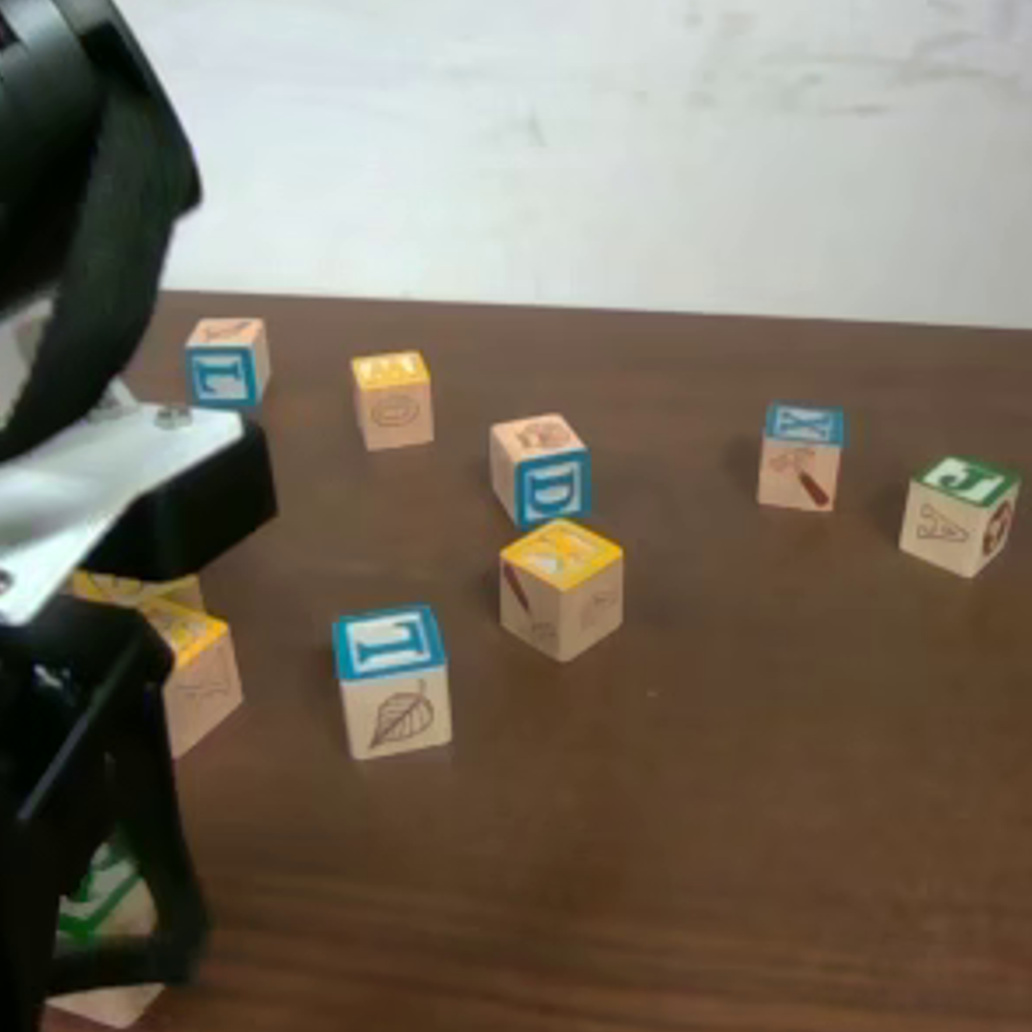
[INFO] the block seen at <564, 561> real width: 3.9 cm
